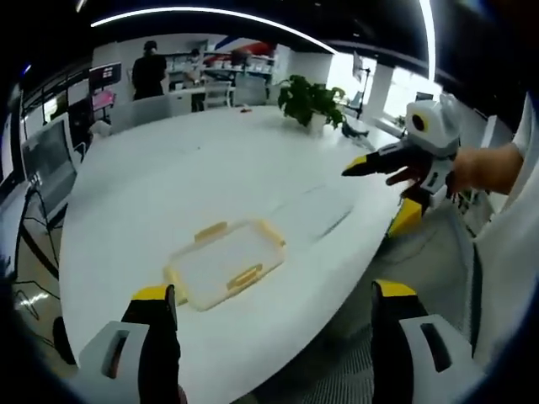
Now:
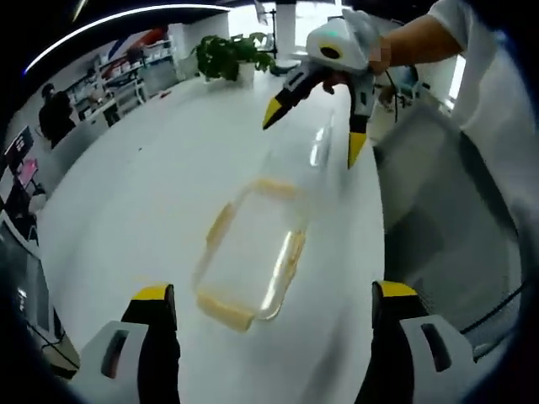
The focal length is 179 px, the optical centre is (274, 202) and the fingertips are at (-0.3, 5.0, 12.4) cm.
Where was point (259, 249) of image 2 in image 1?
[225, 264]
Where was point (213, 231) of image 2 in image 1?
[203, 234]
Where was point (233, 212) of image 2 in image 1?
[227, 231]
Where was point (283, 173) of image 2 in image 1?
[285, 224]
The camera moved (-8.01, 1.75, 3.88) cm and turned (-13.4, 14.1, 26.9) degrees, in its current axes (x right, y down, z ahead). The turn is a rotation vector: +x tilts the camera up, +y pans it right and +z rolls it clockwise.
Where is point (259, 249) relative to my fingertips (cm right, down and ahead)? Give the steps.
Same point in image 1: (225, 264)
Lens distortion: small
With the camera's turn undone = (225, 264) rotated by (13.4, -14.1, -26.9) degrees = (206, 250)
Parallax in x = 206 - 259 = -53 px
Pixels from centre = 206 - 274 = -68 px
Depth = (focal length × move right - pixels from centre × move ahead) / parallax = (179 × (-8.01) - (-68) × 3.88) / (-53) = (-1433.79 - (-263.84)) / (-53) = -1169.95 / (-53) = 22.1 cm
Right of the camera ≈ -1.8 cm
Down from the camera ≈ 6.0 cm
From the fingertips = (right, down, depth) - fingertips = (-1.8, 6.0, 22.1) - (-0.3, 5.0, 12.4) = (-1.5, 1.0, 9.7) cm
Between the fingers? no
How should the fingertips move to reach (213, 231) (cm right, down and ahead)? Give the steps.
Same point in image 1: (203, 234)
Lens distortion: small
With the camera's turn undone = (203, 234) rotated by (13.4, -14.1, -26.9) degrees = (166, 236)
Parallax in x = 166 - 213 = -47 px
Pixels from centre = 166 - 274 = -108 px
Depth = (focal length × move right - pixels from centre × move ahead) / parallax = (179 × (-8.01) - (-108) × 3.88) / (-47) = (-1433.79 - (-419.04)) / (-47) = -1014.75 / (-47) = 21.6 cm
Right of the camera ≈ -7.6 cm
Down from the camera ≈ 3.6 cm
From the fingertips = (right, down, depth) - fingertips = (-7.6, 3.6, 21.6) - (-0.3, 5.0, 12.4) = (-7.3, -1.4, 9.2) cm
Between the fingers? no
